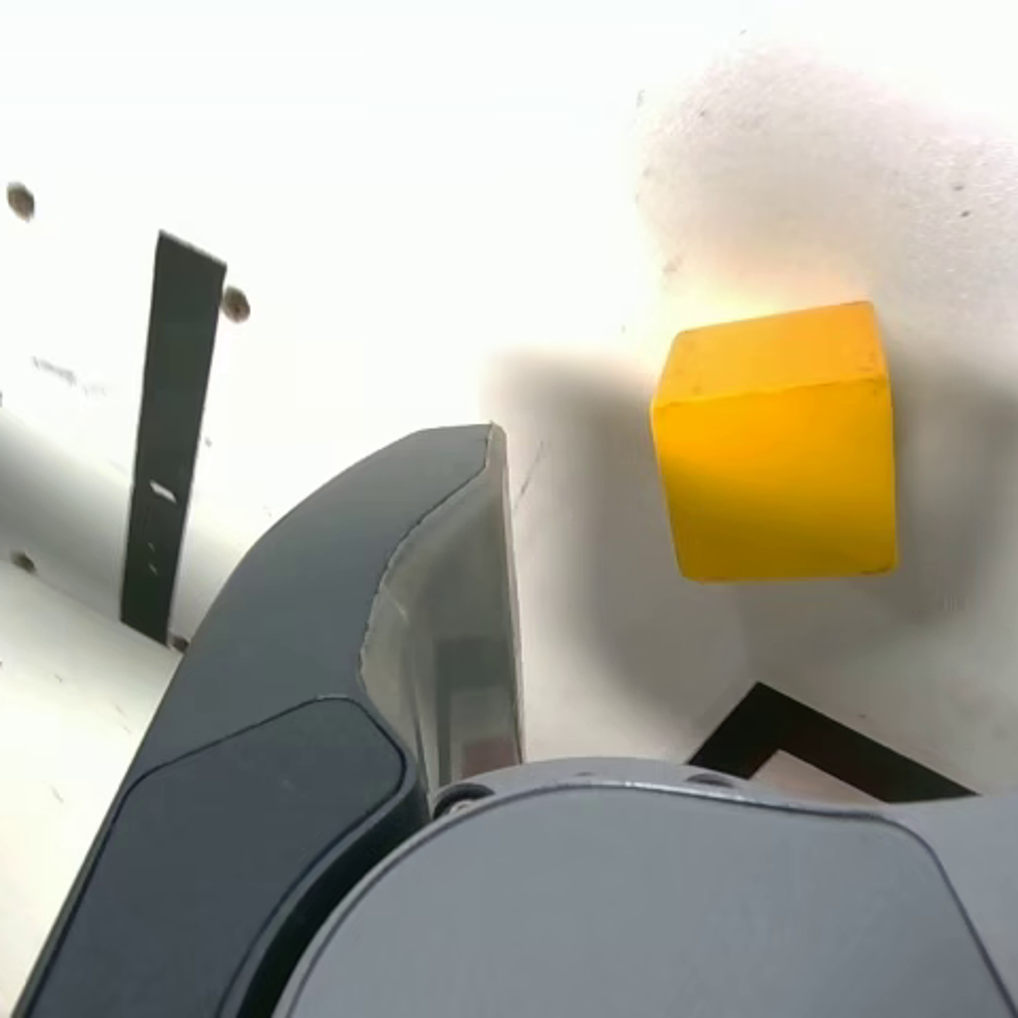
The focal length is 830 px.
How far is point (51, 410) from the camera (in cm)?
25.2
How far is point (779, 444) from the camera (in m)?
0.147
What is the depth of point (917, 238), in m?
0.159
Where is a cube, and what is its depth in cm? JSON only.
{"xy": [777, 442], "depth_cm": 14.7}
